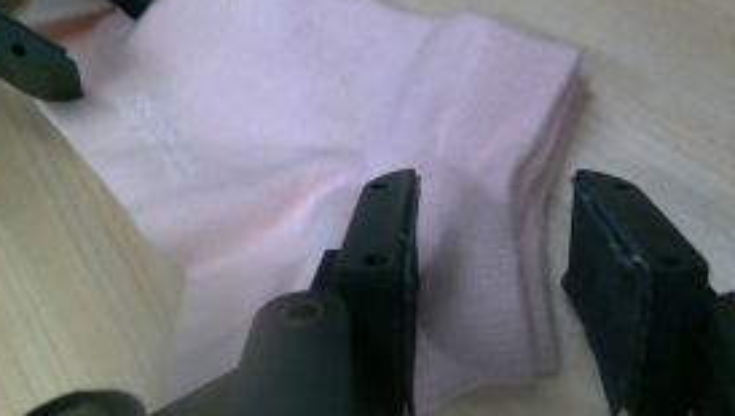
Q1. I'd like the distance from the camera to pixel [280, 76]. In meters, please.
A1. Measured from the camera, pixel [280, 76] is 0.149 m away.

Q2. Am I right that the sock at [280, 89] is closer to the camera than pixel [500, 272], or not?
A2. Nope.

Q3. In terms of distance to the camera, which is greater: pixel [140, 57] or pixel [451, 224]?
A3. Looking at pixel [140, 57] and pixel [451, 224], the one further back is pixel [140, 57].

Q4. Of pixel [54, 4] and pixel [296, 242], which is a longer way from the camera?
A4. In terms of distance to the camera, between pixel [54, 4] and pixel [296, 242] the larger belongs to pixel [54, 4].

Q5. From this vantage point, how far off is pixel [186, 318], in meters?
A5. Measured from the camera, pixel [186, 318] is 0.136 m away.

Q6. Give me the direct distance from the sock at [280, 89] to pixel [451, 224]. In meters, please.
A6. Measured in 3D, the distance from the sock at [280, 89] to pixel [451, 224] is 0.068 m.

